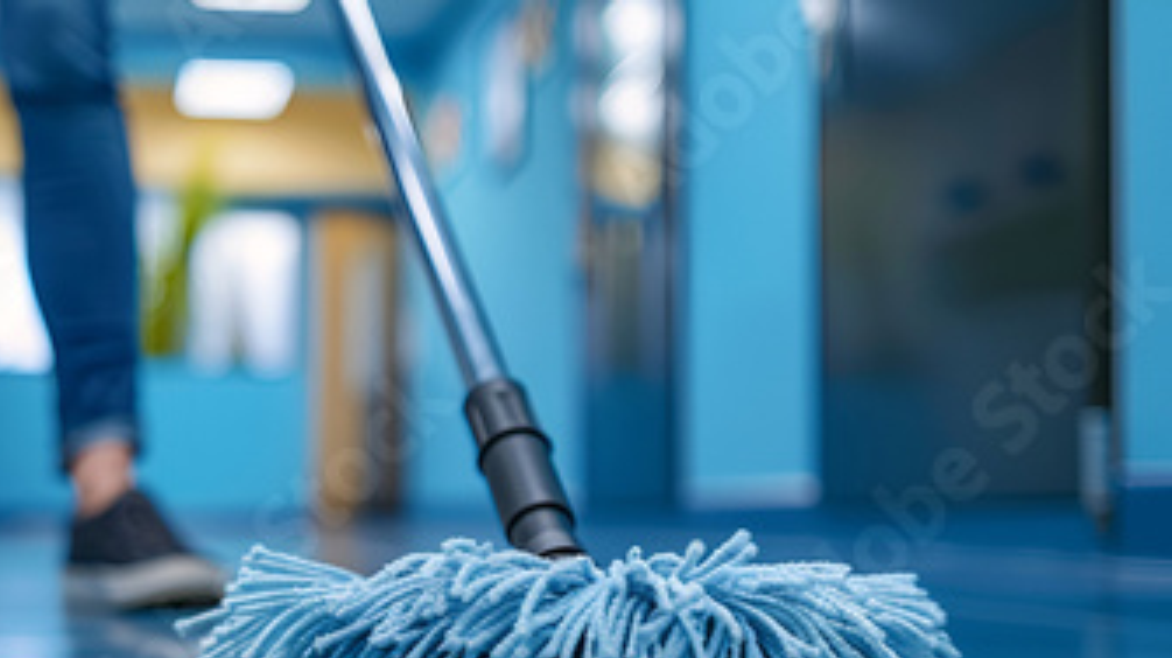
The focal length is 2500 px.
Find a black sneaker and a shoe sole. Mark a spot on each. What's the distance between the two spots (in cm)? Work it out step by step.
Black sneaker: pixel (138, 561), depth ≈ 273.6 cm
Shoe sole: pixel (145, 586), depth ≈ 270.9 cm
Difference across the image ≈ 2.7 cm
Depth difference = 273.6 − 270.9 = 2.7 cm
Total distance = √(difference across the image² + depth difference²) = √(2.7² + 2.7²) = 3.8 cm
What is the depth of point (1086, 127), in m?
3.880
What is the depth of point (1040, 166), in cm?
404.5
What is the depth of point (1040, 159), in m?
4.048
